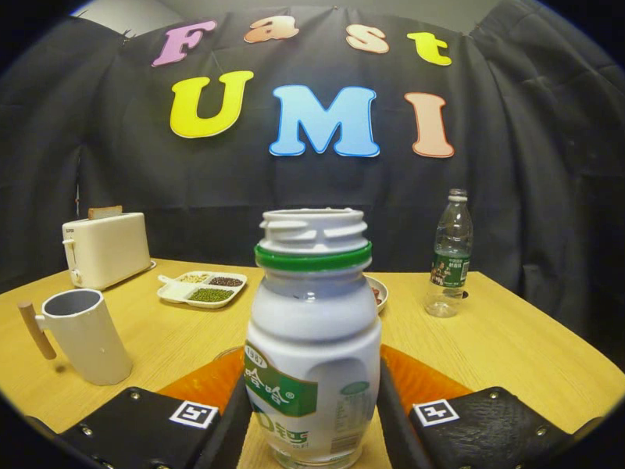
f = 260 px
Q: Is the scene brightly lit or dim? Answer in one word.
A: Bright
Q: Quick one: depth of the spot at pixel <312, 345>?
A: That's 79 millimeters.
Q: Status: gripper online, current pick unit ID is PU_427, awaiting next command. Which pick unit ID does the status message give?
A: PU_427
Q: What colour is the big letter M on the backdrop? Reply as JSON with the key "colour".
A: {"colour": "blue"}
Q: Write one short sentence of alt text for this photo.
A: A gripper holds a white bottle over a table with a mug, a toaster and other tableware.
